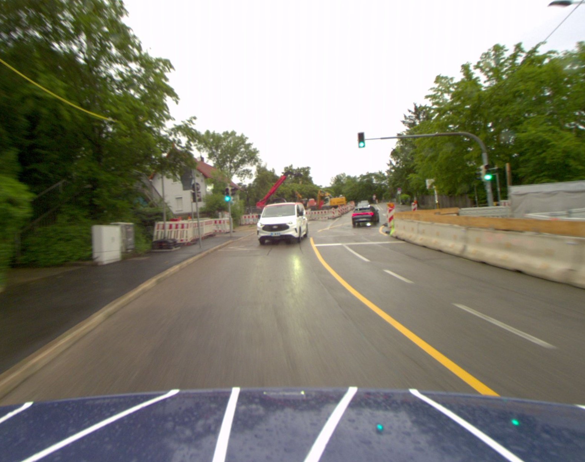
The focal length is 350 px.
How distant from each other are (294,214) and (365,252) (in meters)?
5.62

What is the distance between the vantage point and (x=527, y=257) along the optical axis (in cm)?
817

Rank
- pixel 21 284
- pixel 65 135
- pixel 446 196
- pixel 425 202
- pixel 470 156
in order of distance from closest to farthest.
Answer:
1. pixel 21 284
2. pixel 65 135
3. pixel 470 156
4. pixel 446 196
5. pixel 425 202

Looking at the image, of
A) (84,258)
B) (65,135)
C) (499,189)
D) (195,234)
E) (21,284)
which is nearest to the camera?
(21,284)

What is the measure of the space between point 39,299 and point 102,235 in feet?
13.1

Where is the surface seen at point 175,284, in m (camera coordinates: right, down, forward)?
(-2.88, 1.28, 8.07)

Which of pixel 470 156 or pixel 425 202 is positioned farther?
pixel 425 202

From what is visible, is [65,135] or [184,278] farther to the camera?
[65,135]

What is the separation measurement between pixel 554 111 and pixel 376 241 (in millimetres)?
14614

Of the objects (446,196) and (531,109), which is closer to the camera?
(531,109)

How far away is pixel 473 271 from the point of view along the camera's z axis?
10.2m

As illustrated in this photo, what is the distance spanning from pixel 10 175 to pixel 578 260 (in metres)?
11.5

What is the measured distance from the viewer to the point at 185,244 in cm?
1609

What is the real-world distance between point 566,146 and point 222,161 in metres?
48.7

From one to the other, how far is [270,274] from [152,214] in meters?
9.75

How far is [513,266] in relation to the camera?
8443 millimetres

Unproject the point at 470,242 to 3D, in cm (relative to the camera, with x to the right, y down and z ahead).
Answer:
(466, 28, 1037)

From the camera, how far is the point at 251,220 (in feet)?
123

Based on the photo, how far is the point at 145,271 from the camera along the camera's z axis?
361 inches

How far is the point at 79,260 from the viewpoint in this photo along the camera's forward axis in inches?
385

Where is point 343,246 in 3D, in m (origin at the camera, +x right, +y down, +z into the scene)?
(1.84, 0.57, 14.15)

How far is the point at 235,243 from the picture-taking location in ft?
57.5

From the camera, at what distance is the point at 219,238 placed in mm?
21324
